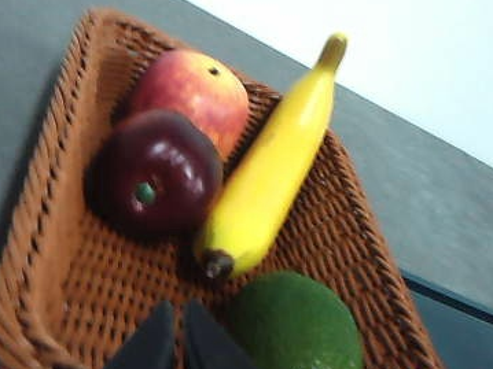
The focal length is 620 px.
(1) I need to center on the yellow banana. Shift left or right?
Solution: right
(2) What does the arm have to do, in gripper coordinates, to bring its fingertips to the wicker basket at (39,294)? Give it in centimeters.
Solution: left by 4.4, down by 3.2, forward by 6.0
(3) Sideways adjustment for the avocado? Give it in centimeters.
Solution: right by 4.6
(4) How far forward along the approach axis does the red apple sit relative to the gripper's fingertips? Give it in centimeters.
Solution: 22.7
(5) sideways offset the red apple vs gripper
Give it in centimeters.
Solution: right by 0.6
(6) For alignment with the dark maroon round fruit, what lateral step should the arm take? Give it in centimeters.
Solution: left by 1.1
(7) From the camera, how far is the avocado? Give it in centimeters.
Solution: 24.2
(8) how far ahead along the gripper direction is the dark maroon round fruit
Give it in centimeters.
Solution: 16.5
